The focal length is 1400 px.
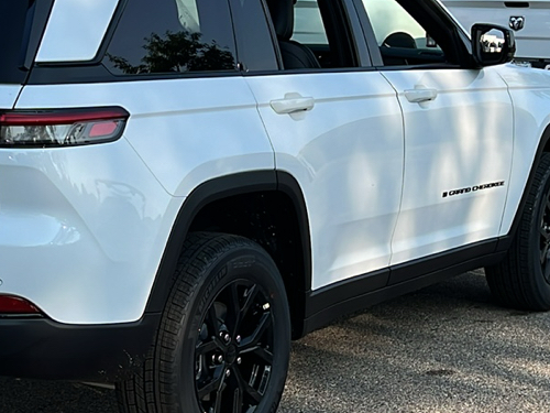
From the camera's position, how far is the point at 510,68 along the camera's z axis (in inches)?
261

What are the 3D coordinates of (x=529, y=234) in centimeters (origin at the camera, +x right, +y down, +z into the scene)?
(120, 13, 675)

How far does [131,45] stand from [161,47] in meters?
0.15

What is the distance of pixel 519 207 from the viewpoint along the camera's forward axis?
22.0 feet

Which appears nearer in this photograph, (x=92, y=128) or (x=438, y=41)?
(x=92, y=128)

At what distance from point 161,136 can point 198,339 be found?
70 cm

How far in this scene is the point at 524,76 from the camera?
6.72 m

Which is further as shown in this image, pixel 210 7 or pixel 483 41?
pixel 483 41

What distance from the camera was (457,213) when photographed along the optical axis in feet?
20.0

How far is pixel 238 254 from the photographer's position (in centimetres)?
457

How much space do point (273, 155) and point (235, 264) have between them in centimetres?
42

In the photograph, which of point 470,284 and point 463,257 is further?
point 470,284

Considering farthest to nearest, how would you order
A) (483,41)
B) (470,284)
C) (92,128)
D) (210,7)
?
(470,284) → (483,41) → (210,7) → (92,128)

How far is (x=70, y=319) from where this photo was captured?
4.06 meters

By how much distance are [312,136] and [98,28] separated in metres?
1.07

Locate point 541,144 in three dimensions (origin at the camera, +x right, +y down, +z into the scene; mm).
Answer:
(1267, -295, 6822)

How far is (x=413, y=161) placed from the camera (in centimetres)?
565

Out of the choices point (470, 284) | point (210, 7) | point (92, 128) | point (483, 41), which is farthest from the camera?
point (470, 284)

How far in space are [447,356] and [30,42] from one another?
288cm

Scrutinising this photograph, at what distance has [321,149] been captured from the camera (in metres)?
5.03

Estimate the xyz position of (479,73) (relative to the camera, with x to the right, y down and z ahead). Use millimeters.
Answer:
(892, -587, 6258)

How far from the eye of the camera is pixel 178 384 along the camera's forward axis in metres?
4.38

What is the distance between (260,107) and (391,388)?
155 cm
